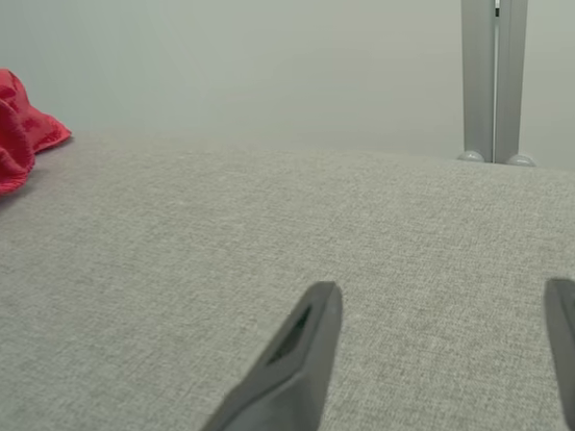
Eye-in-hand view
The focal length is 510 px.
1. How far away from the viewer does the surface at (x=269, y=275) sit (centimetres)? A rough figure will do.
The surface at (x=269, y=275) sits about 24 centimetres away.
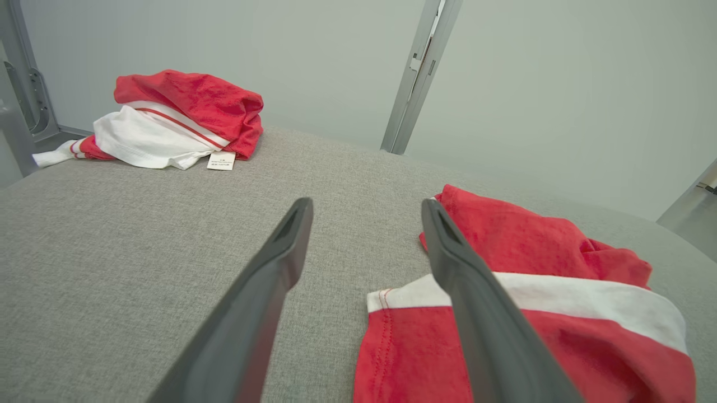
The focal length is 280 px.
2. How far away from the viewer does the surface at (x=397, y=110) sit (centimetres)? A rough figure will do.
The surface at (x=397, y=110) sits about 73 centimetres away.
